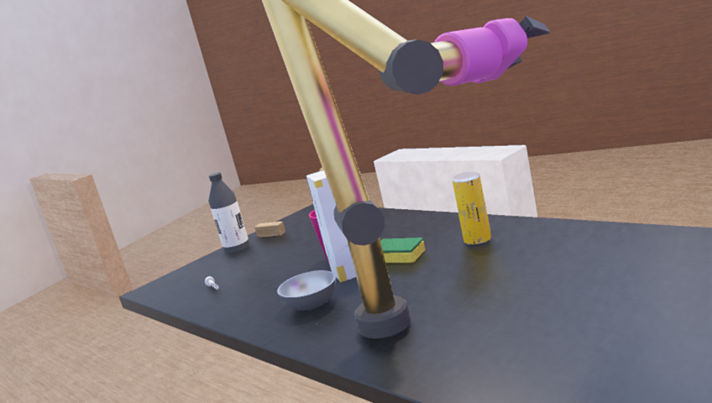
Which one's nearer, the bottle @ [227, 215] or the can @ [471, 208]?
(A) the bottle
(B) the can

B

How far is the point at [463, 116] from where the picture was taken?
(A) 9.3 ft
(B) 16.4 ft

B

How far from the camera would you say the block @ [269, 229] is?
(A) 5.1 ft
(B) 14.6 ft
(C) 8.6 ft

A

